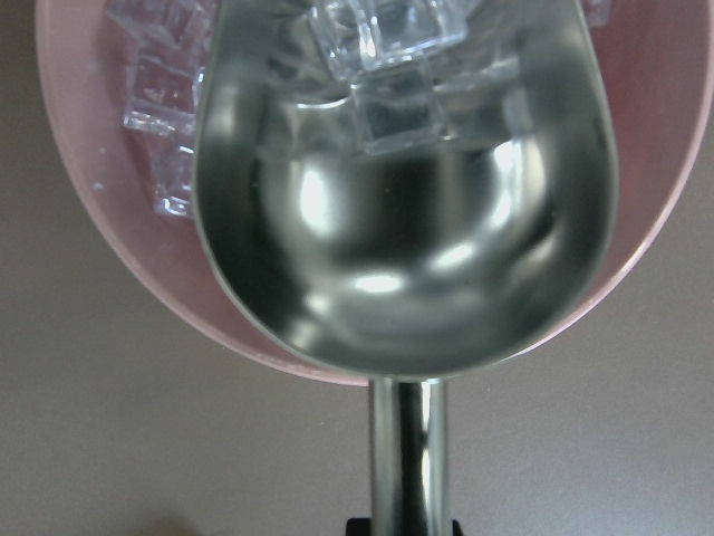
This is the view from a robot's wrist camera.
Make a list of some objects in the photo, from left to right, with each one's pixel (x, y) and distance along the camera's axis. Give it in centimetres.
1. clear plastic cube: [163, 98]; 17.2 cm
2. clear plastic cube: [172, 166]; 17.7 cm
3. clear plastic cube: [355, 37]; 14.5 cm
4. clear plastic cube: [397, 108]; 14.2 cm
5. pink bowl: [656, 57]; 17.3 cm

